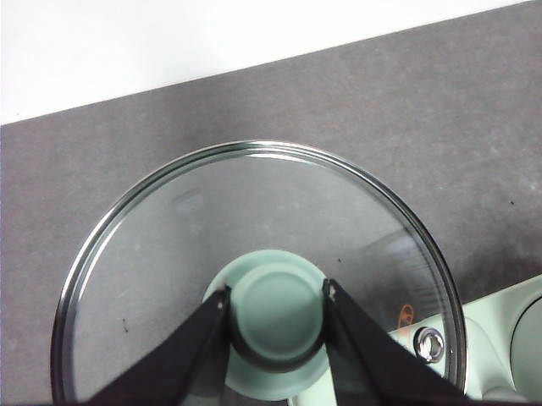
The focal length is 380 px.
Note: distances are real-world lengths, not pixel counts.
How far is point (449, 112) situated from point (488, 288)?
23.3 cm

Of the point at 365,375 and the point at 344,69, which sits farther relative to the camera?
the point at 344,69

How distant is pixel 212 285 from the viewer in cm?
12.3

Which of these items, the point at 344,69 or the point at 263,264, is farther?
the point at 344,69

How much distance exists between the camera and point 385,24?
21.69 inches

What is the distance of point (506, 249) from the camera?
0.44 metres

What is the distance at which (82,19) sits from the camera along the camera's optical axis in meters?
0.39

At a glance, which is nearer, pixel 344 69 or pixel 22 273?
pixel 22 273

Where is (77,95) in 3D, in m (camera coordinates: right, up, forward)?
(-0.243, 0.132, 0.469)

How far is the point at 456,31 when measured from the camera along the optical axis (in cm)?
57.1

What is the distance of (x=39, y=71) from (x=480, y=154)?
52.3 cm

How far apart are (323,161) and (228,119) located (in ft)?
1.11

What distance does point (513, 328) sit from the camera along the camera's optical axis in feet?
1.13

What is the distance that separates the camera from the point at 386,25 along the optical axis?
1.822 feet

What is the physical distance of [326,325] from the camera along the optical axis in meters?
0.11

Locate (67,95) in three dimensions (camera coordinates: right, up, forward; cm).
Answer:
(-25.2, 13.0, 46.4)

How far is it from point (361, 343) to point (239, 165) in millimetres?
105
